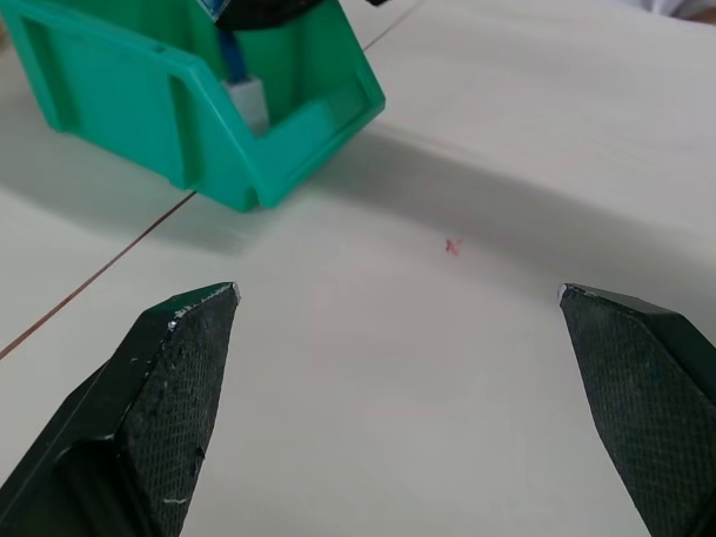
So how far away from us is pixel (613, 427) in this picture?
~8.1 cm

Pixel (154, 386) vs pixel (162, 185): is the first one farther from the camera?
no

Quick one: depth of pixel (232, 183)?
~22.4 cm

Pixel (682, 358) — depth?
~6.6 cm

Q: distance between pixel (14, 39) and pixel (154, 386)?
~25.1 cm

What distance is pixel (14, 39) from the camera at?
~22.5 cm

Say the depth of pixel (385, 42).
~39.4 cm

